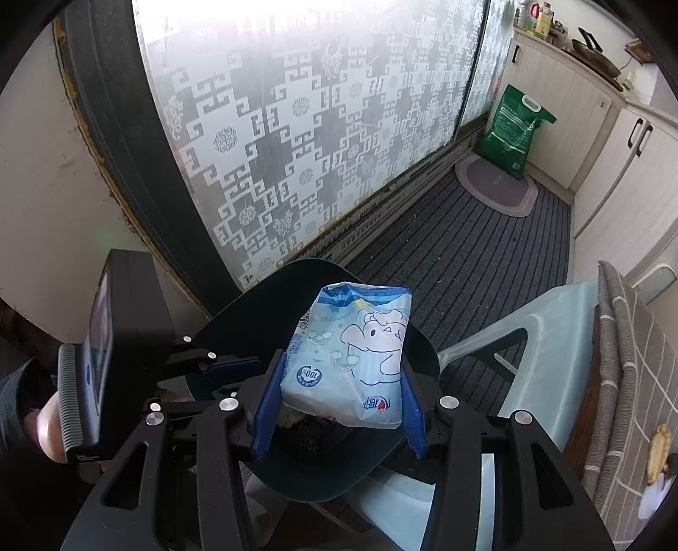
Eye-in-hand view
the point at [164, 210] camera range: 8.0 inches
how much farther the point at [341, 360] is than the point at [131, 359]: 1.5 inches
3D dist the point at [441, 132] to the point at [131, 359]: 35.1 inches
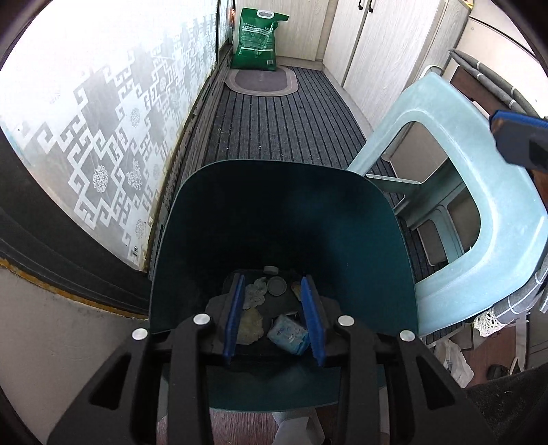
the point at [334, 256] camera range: 12.4 inches
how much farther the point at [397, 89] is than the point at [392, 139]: 9.9 inches
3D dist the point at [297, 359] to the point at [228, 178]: 12.0 inches
